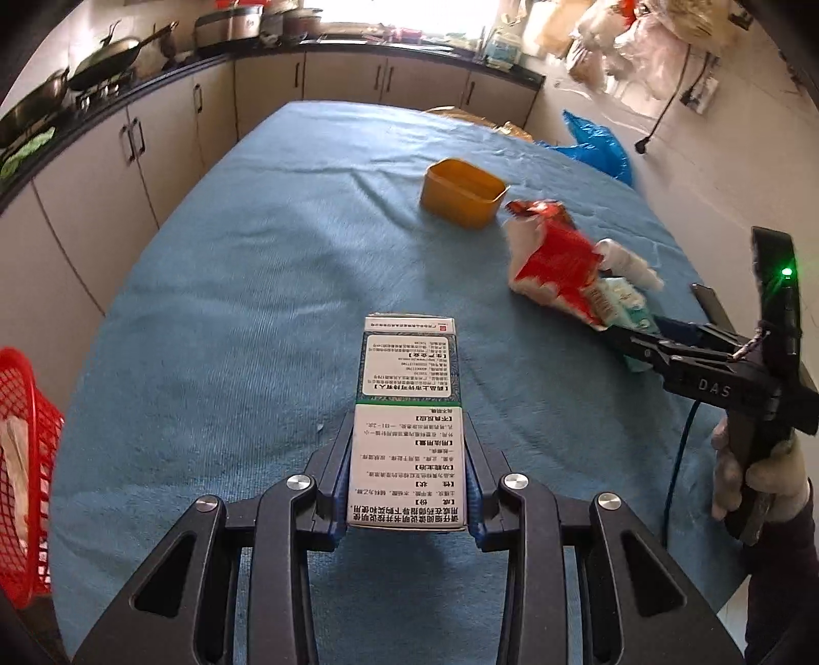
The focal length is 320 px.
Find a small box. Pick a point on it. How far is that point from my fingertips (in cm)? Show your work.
Where the fingertips would meet: at (406, 422), depth ~ 13.1 cm
Small box: at (408, 481), depth ~ 8.3 cm
Forward = object depth - fingertip depth = 8.3 - 13.1 = -4.8 cm
Right of the fingertips ~ 0.1 cm
Down from the fingertips ~ 0.5 cm
Total distance = sqrt(forward**2 + right**2 + down**2) = sqrt((-4.8)**2 + 0.1**2 + 0.5**2) = 4.8 cm
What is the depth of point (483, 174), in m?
0.253
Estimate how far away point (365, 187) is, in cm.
25.0
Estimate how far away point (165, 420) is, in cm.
11.4
